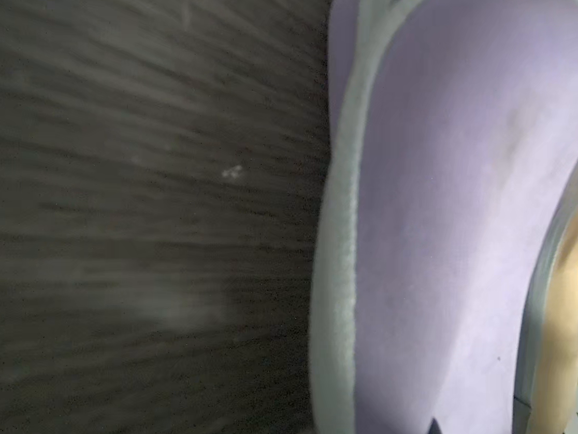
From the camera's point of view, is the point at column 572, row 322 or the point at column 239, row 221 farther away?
point at column 572, row 322
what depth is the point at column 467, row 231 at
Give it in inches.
2.1
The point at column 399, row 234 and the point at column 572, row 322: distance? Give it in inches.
7.5
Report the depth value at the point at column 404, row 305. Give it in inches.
2.3
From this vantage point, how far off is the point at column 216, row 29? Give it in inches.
2.3
